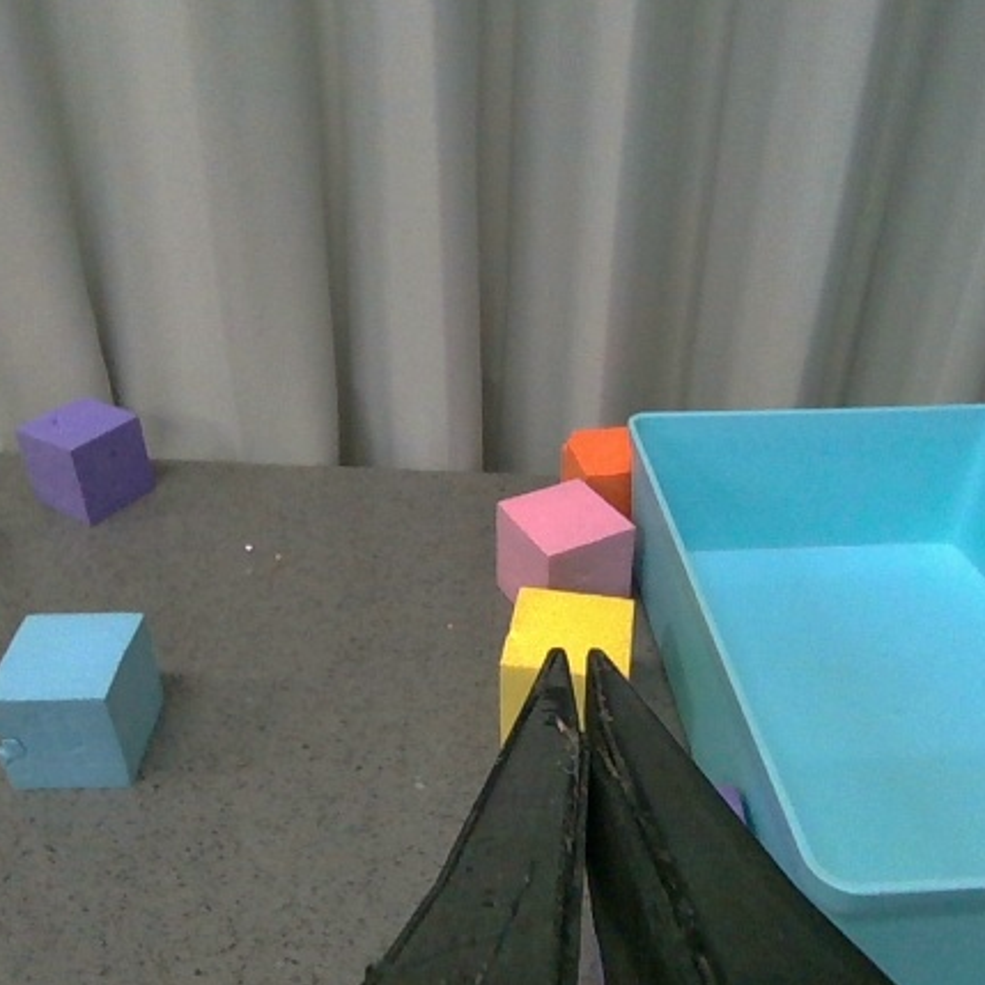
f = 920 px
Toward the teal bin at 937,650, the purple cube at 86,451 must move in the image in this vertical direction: down.
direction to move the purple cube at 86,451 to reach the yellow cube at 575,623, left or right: right
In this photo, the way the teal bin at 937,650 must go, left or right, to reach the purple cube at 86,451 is left.
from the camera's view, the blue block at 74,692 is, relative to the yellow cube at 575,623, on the left.
